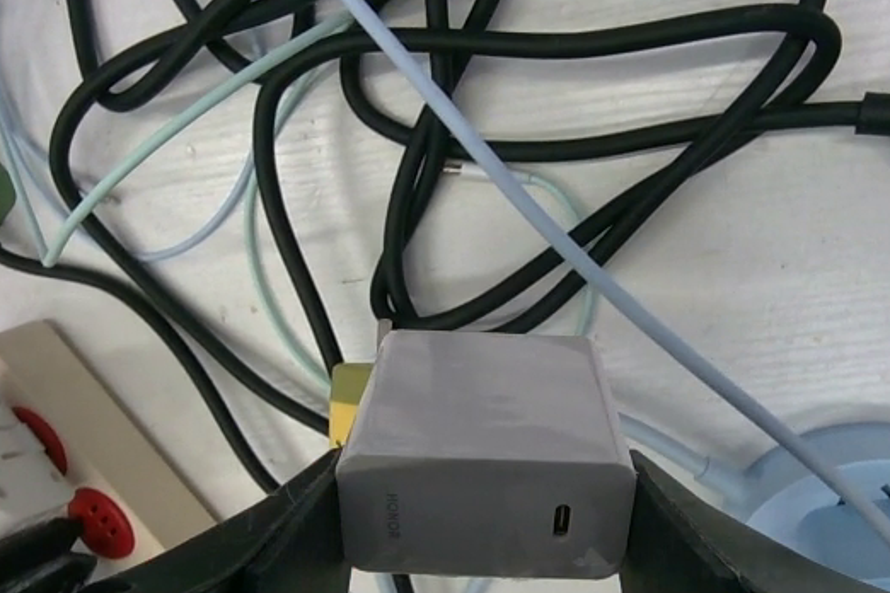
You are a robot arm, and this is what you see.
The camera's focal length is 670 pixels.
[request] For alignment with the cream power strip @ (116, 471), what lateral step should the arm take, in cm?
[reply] left 16.4 centimetres
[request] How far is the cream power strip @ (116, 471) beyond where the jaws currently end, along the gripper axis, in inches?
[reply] approximately 3.0 inches
